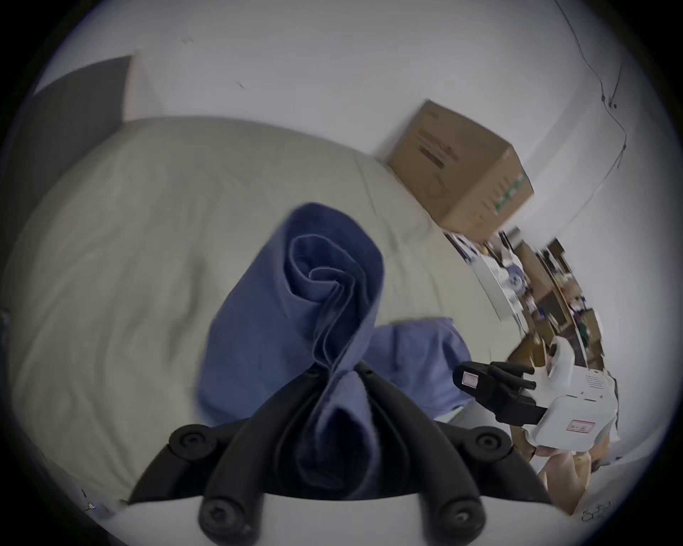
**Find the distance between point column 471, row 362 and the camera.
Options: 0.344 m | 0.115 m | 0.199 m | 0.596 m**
0.199 m

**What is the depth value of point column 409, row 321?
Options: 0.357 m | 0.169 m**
0.357 m

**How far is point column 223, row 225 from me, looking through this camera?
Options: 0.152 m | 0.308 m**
0.308 m

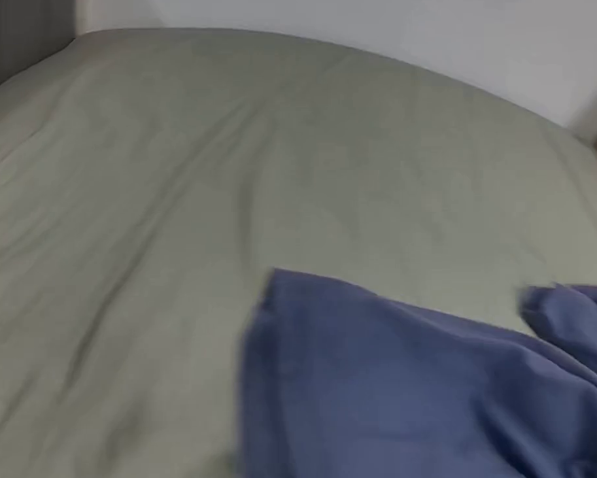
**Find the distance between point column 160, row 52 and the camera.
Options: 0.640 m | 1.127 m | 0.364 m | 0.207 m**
0.640 m

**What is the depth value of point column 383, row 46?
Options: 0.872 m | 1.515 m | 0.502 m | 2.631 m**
0.872 m

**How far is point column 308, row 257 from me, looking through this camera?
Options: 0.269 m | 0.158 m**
0.269 m

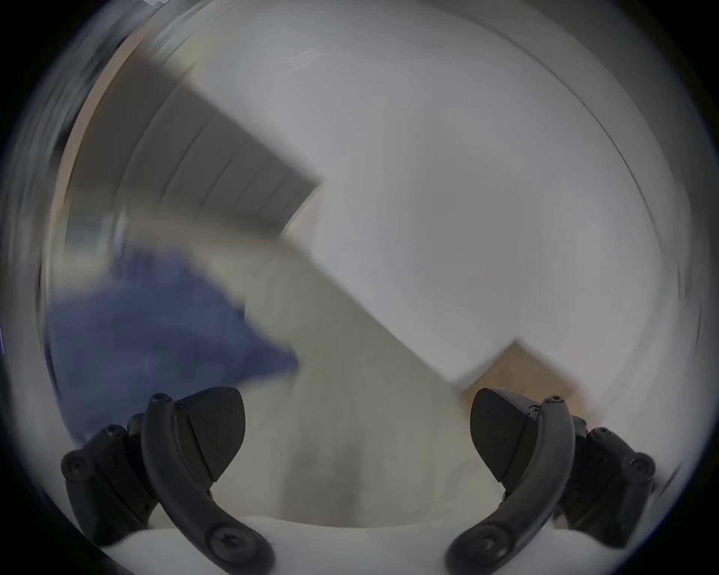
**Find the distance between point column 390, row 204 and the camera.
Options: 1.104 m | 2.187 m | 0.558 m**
1.104 m

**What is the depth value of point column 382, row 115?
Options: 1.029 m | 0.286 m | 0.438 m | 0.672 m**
1.029 m

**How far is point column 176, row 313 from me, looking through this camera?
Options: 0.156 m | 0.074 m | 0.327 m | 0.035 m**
0.327 m

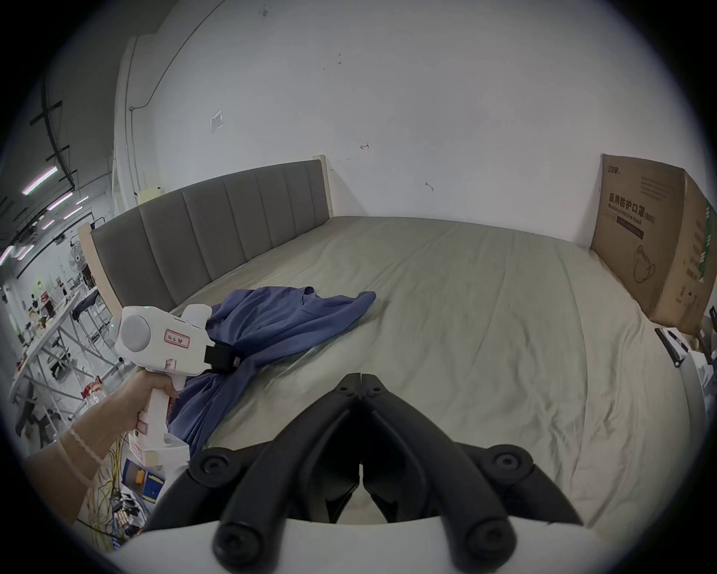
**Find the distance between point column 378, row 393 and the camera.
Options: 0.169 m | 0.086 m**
0.086 m

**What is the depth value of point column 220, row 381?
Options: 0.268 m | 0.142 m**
0.268 m

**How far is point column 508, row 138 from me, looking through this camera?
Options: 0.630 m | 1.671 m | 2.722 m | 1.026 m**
0.630 m

